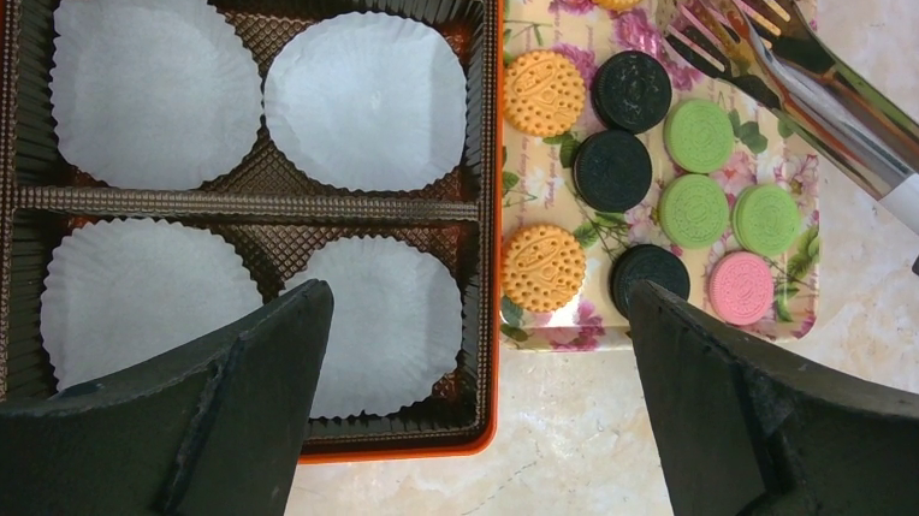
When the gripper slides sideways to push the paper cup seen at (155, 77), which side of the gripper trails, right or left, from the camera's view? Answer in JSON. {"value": "right"}
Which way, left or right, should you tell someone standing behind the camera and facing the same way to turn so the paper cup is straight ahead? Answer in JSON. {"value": "left"}
